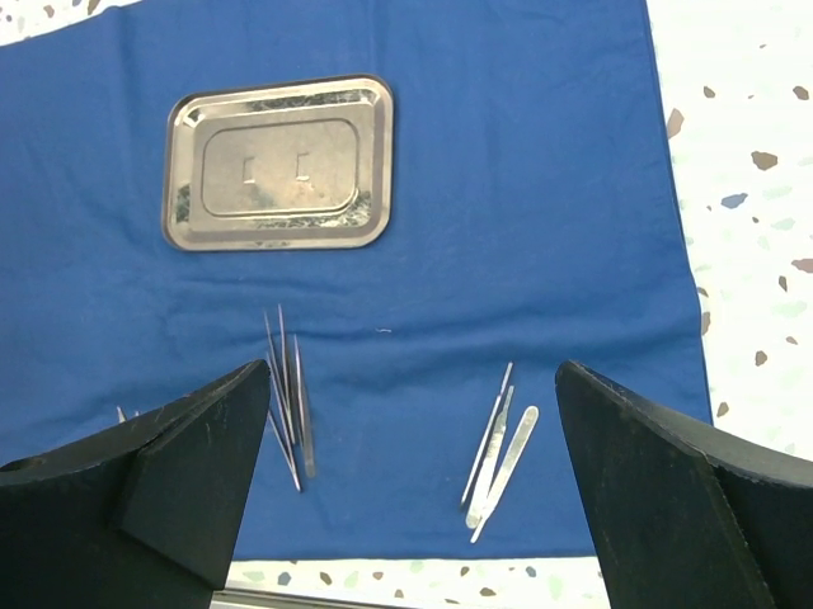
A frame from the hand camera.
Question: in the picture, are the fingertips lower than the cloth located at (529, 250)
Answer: yes

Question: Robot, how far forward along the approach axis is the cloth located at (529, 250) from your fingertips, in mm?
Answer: 230 mm

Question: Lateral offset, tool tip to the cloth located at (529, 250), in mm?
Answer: 97 mm right

